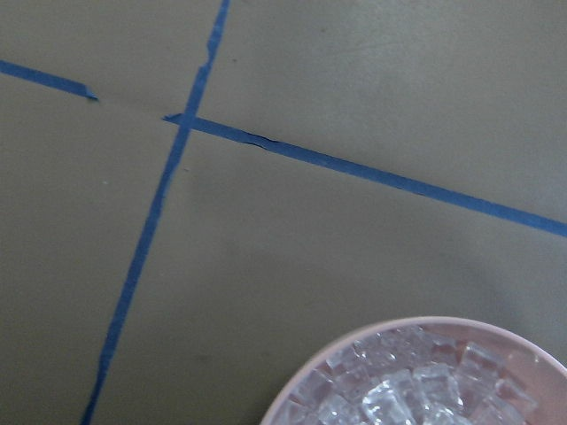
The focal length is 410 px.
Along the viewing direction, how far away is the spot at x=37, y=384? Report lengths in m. 0.311 m
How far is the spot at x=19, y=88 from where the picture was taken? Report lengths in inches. 12.9 in
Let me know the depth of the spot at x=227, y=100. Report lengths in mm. 326 mm
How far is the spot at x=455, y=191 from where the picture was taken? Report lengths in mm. 320 mm
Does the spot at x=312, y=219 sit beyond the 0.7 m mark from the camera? no
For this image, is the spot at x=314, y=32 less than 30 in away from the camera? yes
